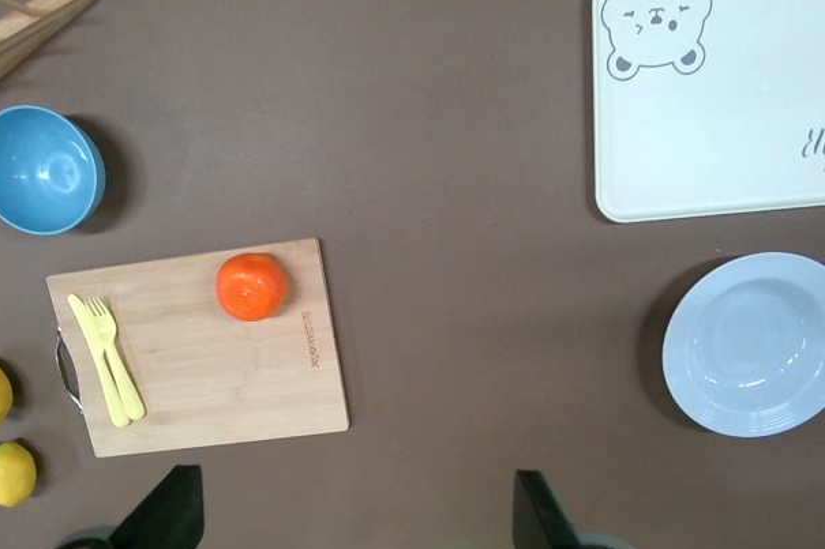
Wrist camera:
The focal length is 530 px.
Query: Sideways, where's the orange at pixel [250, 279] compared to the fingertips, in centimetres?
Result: 14.0cm to the left
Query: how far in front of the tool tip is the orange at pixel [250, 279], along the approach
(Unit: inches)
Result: 15.6in
